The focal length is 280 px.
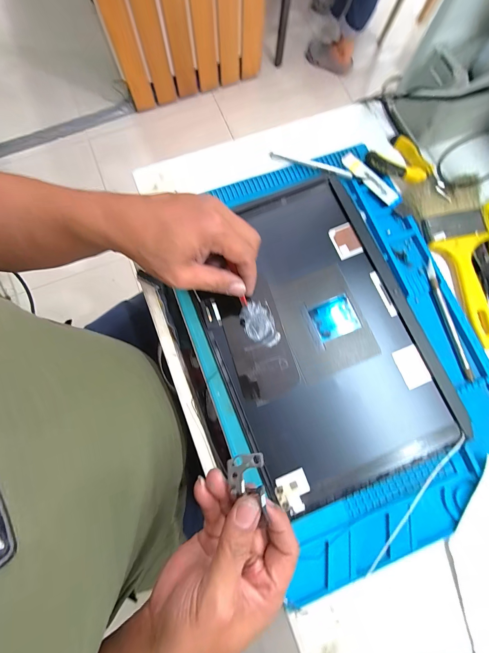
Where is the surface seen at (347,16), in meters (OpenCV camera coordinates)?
(0.435, -1.304, 1.198)

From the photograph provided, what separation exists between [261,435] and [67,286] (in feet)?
3.705

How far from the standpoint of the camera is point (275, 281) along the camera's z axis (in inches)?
13.82

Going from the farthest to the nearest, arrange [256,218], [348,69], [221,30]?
[348,69], [221,30], [256,218]

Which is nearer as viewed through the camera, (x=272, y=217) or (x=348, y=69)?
(x=272, y=217)

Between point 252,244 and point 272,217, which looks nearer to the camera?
point 252,244

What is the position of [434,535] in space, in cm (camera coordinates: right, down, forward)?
(20.2, 22.2, 30.3)

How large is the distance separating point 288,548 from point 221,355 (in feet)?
0.625

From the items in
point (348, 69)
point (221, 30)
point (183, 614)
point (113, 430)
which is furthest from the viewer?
point (348, 69)

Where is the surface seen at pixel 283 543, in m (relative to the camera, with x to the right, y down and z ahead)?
(0.031, 0.172, 0.225)

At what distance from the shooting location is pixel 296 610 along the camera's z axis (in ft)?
0.926

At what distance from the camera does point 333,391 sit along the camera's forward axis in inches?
12.93

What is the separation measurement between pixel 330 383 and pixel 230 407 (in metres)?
0.119

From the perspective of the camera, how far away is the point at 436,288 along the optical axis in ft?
1.179

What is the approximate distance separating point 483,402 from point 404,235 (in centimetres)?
22.2

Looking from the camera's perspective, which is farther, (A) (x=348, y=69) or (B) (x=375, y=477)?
(A) (x=348, y=69)

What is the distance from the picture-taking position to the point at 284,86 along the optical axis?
139.3 cm

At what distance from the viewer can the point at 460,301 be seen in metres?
0.353

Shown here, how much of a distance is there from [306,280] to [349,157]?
0.191m

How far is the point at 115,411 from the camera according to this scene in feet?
0.849

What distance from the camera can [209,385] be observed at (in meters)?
0.329

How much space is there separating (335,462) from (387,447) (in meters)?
0.060

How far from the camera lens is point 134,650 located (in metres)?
0.211
